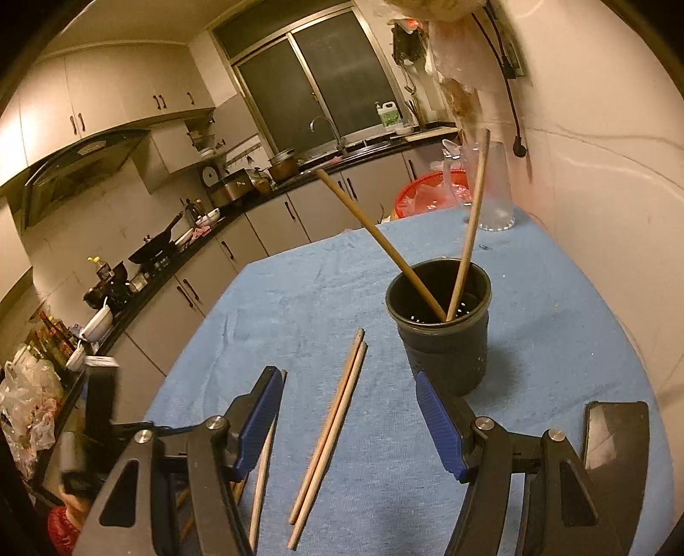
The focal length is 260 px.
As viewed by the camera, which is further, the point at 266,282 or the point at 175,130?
the point at 175,130

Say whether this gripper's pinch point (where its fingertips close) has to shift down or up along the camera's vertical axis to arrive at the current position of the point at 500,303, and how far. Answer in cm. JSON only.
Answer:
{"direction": "up", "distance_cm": 3.4}

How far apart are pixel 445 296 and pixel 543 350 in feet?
0.393

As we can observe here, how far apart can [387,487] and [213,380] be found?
0.303 meters

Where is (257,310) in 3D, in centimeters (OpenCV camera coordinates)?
(-16.6, 1.6, 47.4)

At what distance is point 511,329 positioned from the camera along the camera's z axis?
0.776 ft

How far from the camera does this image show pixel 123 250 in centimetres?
117.1

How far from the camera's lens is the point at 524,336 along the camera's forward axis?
22.1 cm

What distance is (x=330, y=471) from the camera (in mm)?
196

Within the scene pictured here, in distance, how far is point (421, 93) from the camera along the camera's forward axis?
1302 millimetres

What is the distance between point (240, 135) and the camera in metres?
1.725

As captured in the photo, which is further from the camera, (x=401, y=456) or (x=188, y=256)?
(x=188, y=256)

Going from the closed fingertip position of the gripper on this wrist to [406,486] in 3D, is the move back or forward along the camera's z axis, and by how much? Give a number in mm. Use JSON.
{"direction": "forward", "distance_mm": 35}

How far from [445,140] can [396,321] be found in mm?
1158

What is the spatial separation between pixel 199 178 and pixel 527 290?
234.2 centimetres

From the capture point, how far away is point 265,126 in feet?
5.731

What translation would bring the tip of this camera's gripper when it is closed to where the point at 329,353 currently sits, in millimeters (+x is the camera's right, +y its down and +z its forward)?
(-20, 27, 186)

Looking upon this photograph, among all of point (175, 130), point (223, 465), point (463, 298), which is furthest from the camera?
point (175, 130)

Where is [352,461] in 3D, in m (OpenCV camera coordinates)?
(0.006, 0.138, 0.198)

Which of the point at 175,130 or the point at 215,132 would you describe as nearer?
the point at 175,130

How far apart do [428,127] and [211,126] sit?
5.783 feet

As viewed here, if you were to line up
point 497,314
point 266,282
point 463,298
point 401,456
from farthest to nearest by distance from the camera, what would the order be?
1. point 266,282
2. point 497,314
3. point 463,298
4. point 401,456

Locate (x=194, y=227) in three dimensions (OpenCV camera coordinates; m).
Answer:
(-1.042, -0.514, 1.547)

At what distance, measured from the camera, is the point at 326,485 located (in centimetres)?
18.5

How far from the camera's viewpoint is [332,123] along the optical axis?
1.674 meters

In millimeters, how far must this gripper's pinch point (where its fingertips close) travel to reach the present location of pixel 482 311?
96
